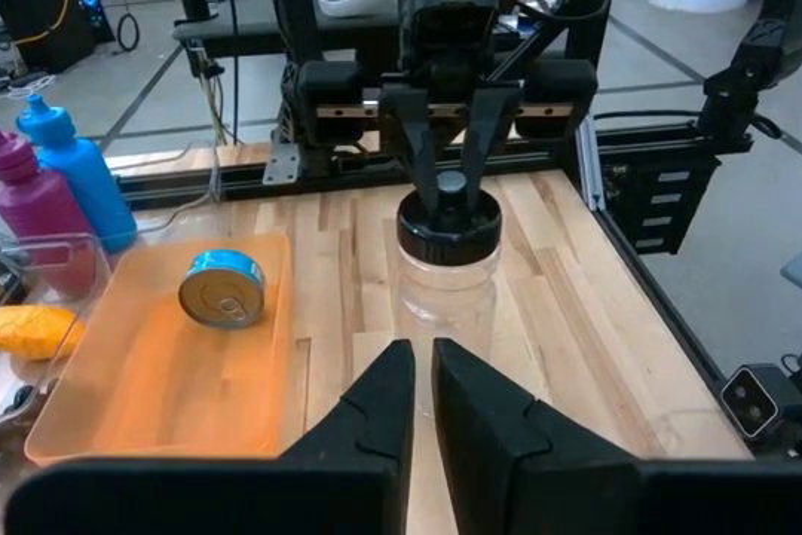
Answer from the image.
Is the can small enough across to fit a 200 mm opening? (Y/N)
Y
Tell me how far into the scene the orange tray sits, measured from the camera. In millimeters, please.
465
